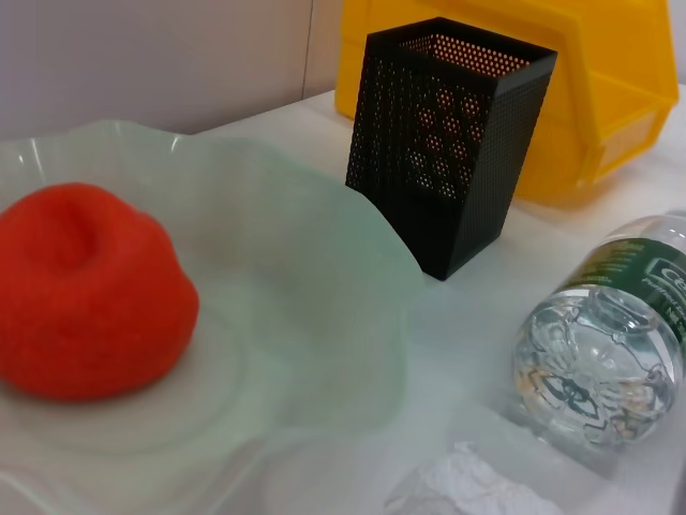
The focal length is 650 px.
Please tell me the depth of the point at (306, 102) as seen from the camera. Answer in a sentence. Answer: From the viewpoint of this photo, the point at (306, 102) is 20.7in away.
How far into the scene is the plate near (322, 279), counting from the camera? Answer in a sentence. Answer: In this image, the depth of the plate near (322, 279) is roughly 11.4in.
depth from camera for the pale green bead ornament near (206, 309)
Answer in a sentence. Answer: I don't see a pale green bead ornament.
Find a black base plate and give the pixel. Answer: This image doesn't seem to have a black base plate in it.
